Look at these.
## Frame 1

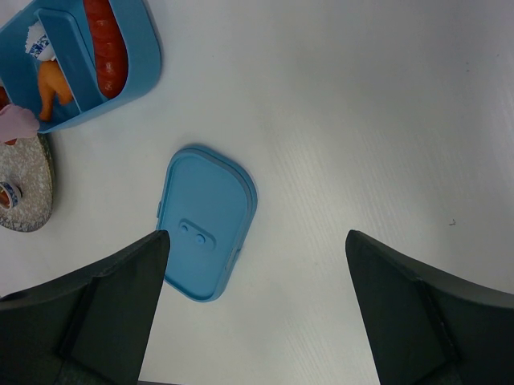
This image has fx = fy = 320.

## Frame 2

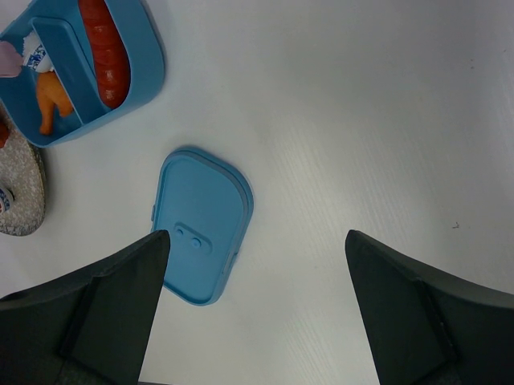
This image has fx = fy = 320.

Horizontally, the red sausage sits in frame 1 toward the left.
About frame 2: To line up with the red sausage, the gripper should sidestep left.
